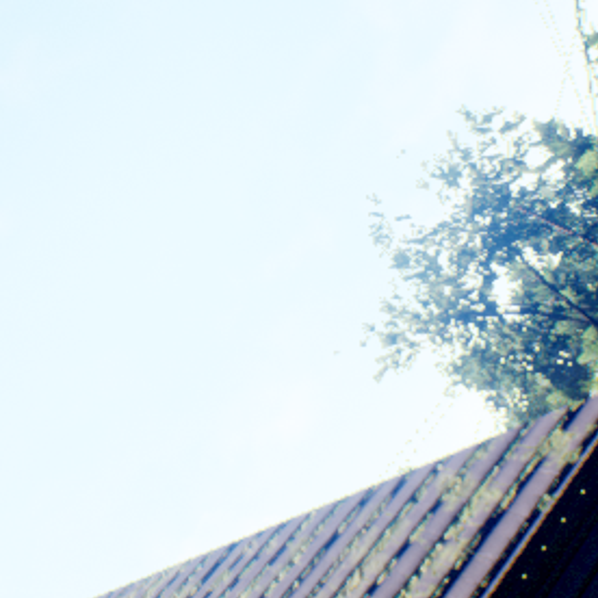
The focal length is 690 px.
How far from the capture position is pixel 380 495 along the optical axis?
773 cm

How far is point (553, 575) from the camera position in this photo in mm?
6066

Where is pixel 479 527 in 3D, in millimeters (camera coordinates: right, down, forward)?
(1363, 1805, 6385)

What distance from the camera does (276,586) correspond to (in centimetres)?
767

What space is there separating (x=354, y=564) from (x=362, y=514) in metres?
0.64

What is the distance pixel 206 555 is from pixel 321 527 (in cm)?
207

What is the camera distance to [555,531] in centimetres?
578

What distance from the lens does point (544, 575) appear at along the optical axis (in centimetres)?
569

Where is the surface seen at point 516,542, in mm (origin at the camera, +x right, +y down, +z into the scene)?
(1536, 1783, 5987)

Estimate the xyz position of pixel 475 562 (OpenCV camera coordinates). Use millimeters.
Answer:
(1260, 1987, 6108)

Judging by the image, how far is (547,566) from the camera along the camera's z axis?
5.69m

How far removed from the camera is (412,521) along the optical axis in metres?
7.03

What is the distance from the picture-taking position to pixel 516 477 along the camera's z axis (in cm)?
657
